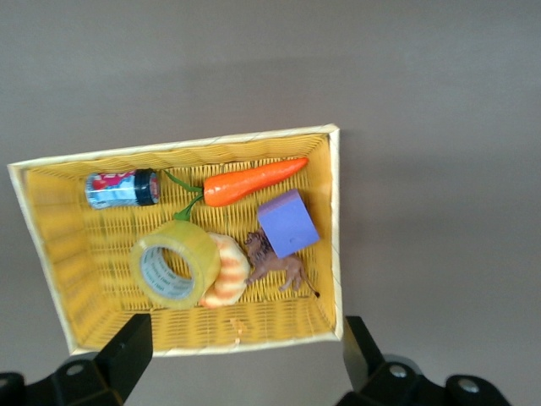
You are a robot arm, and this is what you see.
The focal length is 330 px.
Question: Which has less clearance from the photo's bottom edge, the tape or the purple block @ (x=284, y=219)?
Answer: The tape.

Question: If the wrist turned the camera toward the tape, would it be turning right or left?
Answer: Left.

Question: Sweeping a sheet leftward across the whole view, which ends up covered last: the purple block @ (x=284, y=219) or the tape?
Answer: The tape.

Question: Starting a slow upward pan at the bottom of the picture, which would a viewer see before the other: the tape or the purple block @ (x=284, y=219)?
Answer: The tape.

